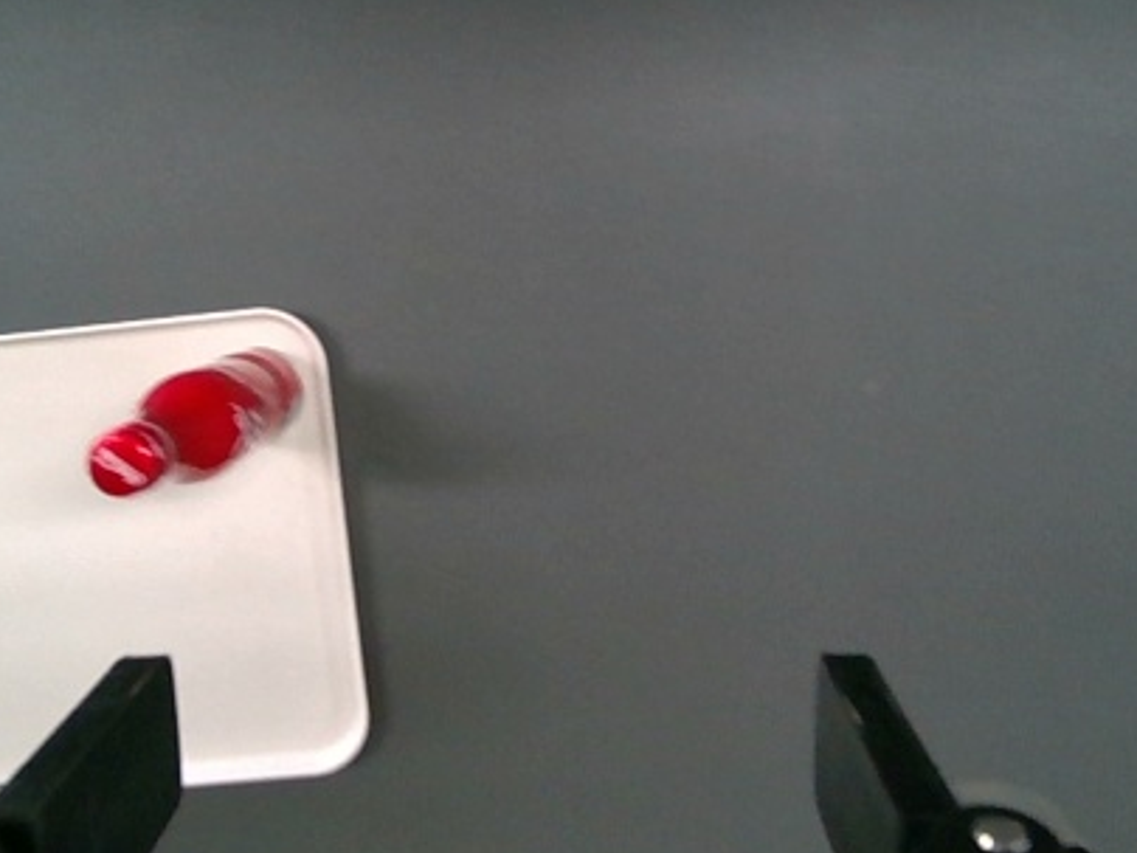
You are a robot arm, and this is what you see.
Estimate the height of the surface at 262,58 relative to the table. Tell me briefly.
Its height is 0.0 centimeters.

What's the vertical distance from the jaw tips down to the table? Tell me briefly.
The drop is 45.5 centimeters.

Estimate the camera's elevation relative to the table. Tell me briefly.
The camera is at 60.6 centimeters.

